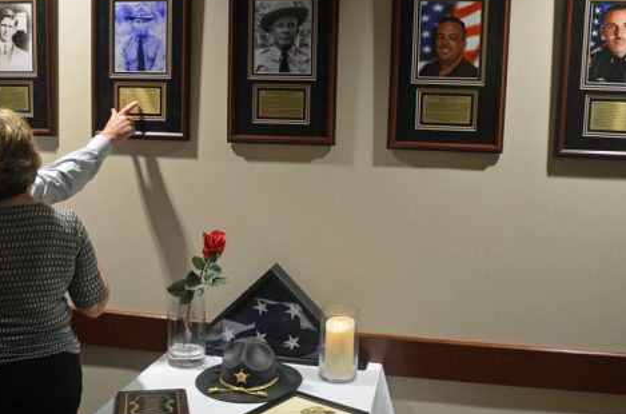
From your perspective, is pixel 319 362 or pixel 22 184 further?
pixel 319 362

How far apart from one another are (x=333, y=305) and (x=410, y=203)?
1.27 ft

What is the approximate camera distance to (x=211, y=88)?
220cm

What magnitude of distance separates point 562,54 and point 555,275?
2.10 ft

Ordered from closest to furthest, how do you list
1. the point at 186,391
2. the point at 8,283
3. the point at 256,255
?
the point at 8,283
the point at 186,391
the point at 256,255

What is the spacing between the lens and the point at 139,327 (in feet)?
7.65

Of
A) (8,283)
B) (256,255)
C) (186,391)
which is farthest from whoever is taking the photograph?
(256,255)

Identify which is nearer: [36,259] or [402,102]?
[36,259]

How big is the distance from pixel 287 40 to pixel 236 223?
23.3 inches

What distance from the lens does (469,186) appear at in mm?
2097

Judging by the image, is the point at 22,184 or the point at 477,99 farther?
the point at 477,99

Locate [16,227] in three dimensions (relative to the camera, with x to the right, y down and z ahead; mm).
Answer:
(-645, 45, 1521)

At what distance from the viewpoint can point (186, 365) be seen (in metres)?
2.05

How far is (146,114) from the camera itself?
2234 millimetres

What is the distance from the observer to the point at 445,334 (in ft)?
7.12

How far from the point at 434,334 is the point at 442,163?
1.72ft

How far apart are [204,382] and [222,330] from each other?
0.91ft

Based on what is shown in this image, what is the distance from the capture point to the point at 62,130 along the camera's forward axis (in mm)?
2310

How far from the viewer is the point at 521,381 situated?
6.99 ft

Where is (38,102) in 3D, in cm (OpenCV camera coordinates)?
(-90, -34, 229)

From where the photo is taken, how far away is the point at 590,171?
2038mm

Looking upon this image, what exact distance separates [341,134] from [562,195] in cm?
67

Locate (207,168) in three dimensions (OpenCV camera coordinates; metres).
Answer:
(-0.34, -0.12, 2.23)
